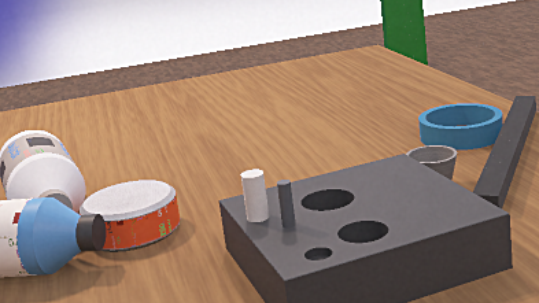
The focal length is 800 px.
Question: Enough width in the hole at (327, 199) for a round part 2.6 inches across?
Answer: no

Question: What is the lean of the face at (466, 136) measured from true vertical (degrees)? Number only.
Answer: 0

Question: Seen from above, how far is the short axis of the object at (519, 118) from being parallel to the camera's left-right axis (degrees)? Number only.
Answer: 26

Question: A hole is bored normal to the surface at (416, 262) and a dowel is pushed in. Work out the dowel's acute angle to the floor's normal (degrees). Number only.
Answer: 90

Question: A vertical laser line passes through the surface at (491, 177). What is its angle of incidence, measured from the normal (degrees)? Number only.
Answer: 0

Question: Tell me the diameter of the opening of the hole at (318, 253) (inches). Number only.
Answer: 0.8

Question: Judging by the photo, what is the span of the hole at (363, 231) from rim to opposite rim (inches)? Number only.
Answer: 1.5

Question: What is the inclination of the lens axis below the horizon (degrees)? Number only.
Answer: 19

